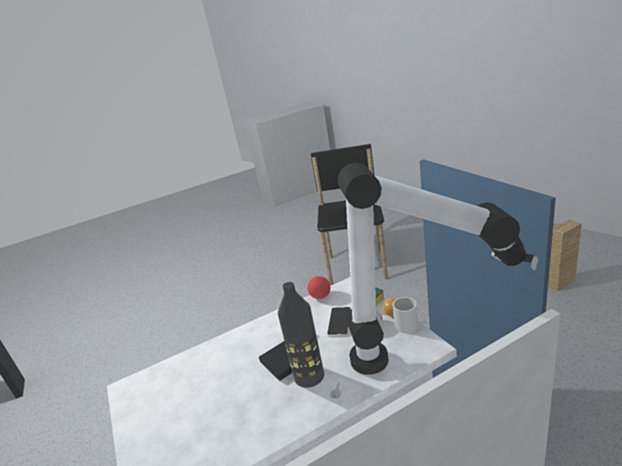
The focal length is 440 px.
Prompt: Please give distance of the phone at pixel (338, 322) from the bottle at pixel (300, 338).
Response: Approximately 0.31 m

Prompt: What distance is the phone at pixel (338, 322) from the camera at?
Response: Approximately 1.43 m

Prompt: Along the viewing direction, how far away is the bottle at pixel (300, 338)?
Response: Approximately 1.14 m

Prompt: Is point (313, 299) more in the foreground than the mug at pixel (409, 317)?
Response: No

